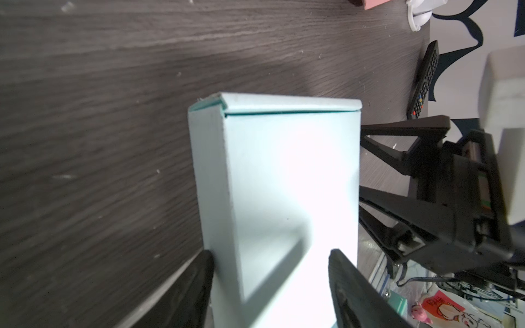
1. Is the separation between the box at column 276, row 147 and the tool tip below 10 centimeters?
yep
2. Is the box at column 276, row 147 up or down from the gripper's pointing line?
up
